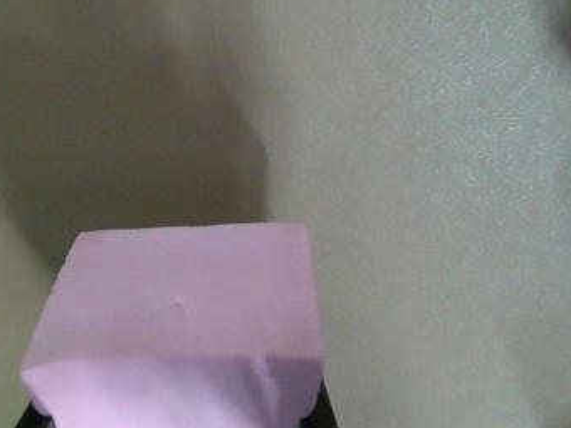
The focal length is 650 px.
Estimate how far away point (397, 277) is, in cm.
21.5
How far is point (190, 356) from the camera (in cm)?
12.2
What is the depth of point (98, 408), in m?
0.126
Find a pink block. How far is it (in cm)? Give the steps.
Pixel: (173, 363)
Endpoints: (31, 393), (316, 393)
Size in the image = 316 - 31 = 285 px
Actual size ≈ 5.6 cm
Distance = focal length × actual size / size in the image = 650 × 5.6 / 285 = 12.8 cm
